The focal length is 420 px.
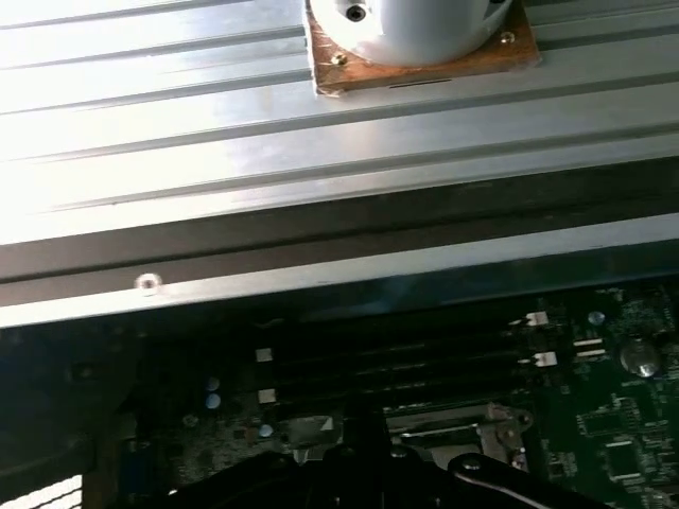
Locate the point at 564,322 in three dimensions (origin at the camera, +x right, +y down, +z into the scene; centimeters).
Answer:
(12.5, 3.5, 23.1)

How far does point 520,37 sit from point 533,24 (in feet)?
0.08

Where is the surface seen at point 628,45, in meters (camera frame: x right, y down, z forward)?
(0.205, -0.152, 0.295)

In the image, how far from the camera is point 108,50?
0.32 meters

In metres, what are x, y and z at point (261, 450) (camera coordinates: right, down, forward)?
(-0.041, 0.100, 0.219)

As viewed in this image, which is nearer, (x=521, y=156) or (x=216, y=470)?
(x=216, y=470)

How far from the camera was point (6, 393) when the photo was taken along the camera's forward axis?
0.12 meters

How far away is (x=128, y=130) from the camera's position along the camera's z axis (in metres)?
0.29

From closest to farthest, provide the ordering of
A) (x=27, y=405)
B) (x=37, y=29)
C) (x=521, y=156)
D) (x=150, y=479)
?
(x=27, y=405), (x=150, y=479), (x=521, y=156), (x=37, y=29)

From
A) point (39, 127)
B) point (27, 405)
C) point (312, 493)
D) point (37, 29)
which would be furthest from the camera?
point (37, 29)

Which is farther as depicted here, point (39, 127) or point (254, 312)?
point (39, 127)

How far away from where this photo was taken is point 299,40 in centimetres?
30.9

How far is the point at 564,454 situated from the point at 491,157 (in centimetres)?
18.0

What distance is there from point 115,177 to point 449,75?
0.795 ft

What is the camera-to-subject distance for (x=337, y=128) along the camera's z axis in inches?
11.31

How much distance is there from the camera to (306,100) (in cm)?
29.4

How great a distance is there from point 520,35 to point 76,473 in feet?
1.20

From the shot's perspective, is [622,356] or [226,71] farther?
[226,71]

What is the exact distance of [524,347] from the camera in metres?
0.22

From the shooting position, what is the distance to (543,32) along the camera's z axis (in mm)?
301

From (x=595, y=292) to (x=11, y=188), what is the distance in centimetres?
38.2

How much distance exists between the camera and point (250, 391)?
22.6cm

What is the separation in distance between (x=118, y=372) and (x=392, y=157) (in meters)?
0.20
